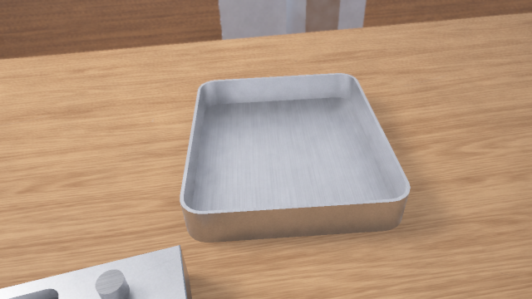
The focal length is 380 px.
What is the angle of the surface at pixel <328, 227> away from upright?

0 deg.

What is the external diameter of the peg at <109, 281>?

1.1 centimeters.

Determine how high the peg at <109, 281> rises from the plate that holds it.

0.9 centimeters.

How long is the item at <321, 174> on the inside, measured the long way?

13.7 centimeters.

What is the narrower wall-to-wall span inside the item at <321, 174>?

11.9 centimeters.

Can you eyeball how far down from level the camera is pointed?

39 deg.

